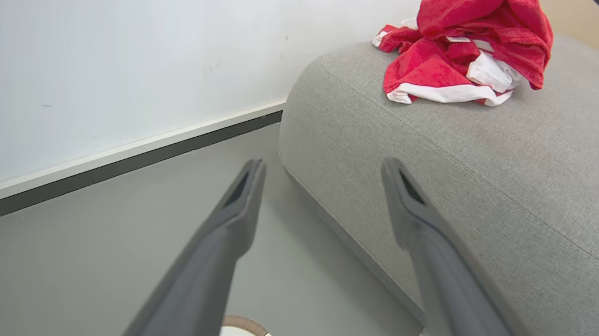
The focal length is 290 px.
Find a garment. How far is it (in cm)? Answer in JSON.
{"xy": [474, 46], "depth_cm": 39.1}
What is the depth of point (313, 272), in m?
0.54
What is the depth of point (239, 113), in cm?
75.0
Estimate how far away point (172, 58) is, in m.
0.55
